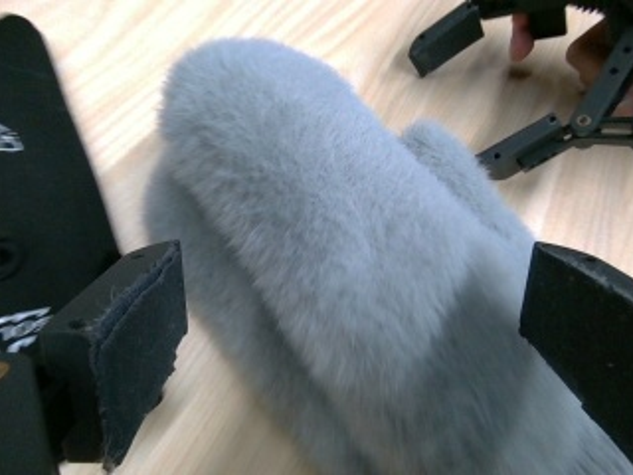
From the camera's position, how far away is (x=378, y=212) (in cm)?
12.9

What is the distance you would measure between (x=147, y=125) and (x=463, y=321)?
16.7 cm

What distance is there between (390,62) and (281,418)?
8.15 inches

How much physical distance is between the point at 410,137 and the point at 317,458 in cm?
12.5

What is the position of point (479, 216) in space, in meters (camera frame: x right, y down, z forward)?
(0.060, -0.008, 0.157)

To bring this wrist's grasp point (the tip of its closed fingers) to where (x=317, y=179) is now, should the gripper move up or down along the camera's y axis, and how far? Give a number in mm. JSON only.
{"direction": "up", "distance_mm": 26}

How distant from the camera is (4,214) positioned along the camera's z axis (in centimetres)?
15.3

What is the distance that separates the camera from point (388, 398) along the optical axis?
0.099 m

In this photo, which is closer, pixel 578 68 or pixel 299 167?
pixel 299 167

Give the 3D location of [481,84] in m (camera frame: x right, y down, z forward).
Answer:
(0.101, -0.094, 0.262)

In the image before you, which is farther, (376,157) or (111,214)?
(111,214)

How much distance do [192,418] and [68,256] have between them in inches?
2.87

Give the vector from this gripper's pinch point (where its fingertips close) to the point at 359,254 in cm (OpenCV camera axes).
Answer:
(0.2, -0.3, 0.6)

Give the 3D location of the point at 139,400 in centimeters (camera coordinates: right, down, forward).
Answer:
(-3.2, 2.9, 7.6)

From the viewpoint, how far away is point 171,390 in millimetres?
149

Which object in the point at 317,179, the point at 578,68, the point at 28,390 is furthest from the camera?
the point at 578,68

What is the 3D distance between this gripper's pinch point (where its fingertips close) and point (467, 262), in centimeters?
3.1

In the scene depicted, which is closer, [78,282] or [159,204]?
[78,282]

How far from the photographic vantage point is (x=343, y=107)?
0.469 feet

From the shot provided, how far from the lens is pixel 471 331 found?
104 millimetres

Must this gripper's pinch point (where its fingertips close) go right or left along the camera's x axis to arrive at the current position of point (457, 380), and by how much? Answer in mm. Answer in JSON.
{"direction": "right", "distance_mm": 23}

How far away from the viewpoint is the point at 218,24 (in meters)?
0.245

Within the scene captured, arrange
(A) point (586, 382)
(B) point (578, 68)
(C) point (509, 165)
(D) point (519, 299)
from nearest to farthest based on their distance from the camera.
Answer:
(A) point (586, 382) → (D) point (519, 299) → (C) point (509, 165) → (B) point (578, 68)

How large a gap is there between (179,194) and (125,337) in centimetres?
11.2

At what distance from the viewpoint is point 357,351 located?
0.102 m

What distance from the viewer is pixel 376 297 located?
0.347 feet

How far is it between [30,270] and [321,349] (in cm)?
10.9
